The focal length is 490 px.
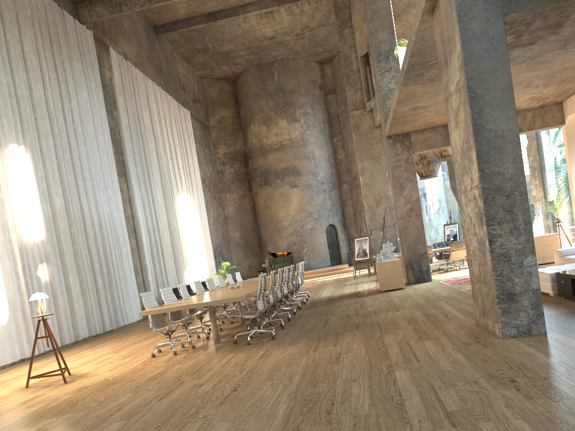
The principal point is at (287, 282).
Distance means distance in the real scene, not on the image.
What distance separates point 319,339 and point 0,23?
9.65 meters

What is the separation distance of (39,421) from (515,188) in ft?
17.5

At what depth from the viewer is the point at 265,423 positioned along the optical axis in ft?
12.2

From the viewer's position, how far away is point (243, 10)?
19.9 m

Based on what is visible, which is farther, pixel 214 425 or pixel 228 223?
pixel 228 223

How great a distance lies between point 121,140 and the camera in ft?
51.4

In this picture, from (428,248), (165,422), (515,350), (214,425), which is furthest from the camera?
(428,248)

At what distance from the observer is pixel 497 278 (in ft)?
16.9

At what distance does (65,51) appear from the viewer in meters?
12.9

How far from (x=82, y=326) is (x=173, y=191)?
8.83m

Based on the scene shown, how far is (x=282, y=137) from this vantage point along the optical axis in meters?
26.3

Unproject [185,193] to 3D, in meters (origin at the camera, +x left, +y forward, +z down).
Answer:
(4.28, 20.72, -3.71)

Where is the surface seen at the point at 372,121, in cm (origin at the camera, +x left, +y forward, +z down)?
(-334, 1935, -631)

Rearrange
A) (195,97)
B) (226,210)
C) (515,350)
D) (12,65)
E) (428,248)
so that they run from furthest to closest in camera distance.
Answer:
(226,210) → (195,97) → (428,248) → (12,65) → (515,350)

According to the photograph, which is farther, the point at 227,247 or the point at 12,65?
the point at 227,247

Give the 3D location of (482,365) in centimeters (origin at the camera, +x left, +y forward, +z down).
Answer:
(-170, 432, 73)

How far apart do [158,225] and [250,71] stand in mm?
13497

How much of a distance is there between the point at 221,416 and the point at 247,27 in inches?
858

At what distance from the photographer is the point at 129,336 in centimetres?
1133

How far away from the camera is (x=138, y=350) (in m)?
8.79

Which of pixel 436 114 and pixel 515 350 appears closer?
pixel 515 350

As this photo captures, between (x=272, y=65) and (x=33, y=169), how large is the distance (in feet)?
60.4

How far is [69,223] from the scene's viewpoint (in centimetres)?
1188
